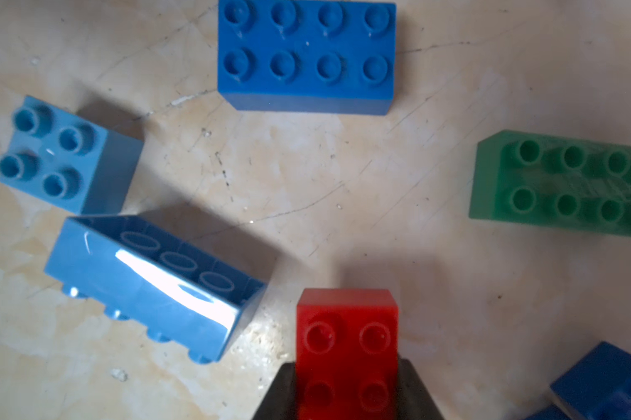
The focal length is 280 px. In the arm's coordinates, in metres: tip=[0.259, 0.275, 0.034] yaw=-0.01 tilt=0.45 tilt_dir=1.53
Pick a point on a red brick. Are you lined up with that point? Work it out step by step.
Red brick: at (347, 325)
Spot straight below the gripper: (343, 385)
Gap right in the image ≈ 0.001 m
Gap up in the image ≈ 0.023 m
Image right, in the arm's axes = (cos(yaw), sin(yaw)) = (cos(-0.01), sin(-0.01)) = (1.000, -0.010)
Image up, in the arm's axes = (-sin(yaw), cos(yaw)) = (0.010, 1.000)
Move = gap right × image right + gap up × image up = 0.001 × (1.000, -0.010) + 0.023 × (0.010, 1.000) = (0.001, 0.023) m
Goal = tip + move = (0.259, 0.275) + (0.001, 0.023) = (0.260, 0.298) m
Distance to move = √(0.001² + 0.023²) = 0.023 m
Lined up (within 0.02 m)? 0.023 ≥ 0.02, so no
